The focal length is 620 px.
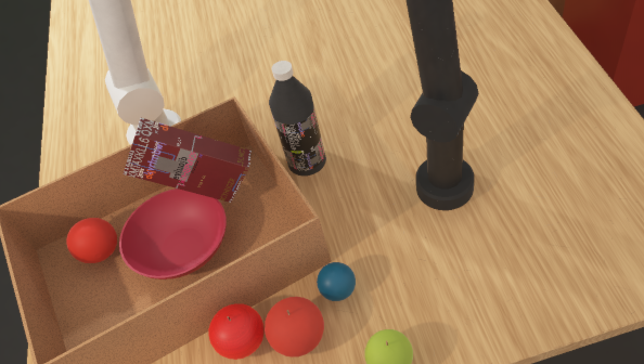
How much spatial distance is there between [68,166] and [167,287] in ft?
1.171

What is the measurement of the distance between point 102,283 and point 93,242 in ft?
0.233

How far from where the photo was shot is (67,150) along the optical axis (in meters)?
1.212

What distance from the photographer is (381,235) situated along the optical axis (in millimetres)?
984

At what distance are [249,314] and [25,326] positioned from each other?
285 mm

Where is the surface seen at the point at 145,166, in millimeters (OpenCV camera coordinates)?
(-262, -23, 957)

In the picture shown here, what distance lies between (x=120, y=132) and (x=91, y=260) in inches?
12.14

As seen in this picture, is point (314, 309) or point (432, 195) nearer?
point (314, 309)

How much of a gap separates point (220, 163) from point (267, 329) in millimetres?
259

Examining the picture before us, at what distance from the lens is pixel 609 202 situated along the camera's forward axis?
954mm

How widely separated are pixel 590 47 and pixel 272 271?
1.367 metres

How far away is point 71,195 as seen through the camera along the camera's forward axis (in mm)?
1029

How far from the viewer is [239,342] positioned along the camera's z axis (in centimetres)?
84.8

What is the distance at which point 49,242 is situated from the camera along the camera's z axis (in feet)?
3.517

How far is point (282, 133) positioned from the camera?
1.011 metres

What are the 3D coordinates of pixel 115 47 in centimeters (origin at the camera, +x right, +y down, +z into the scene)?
(-31.8, -20.9, 99.3)

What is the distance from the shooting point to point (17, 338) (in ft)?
5.579

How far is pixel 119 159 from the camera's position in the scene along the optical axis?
1.027m

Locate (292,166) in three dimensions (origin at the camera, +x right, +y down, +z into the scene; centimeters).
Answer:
(-5.0, -2.7, 107.5)
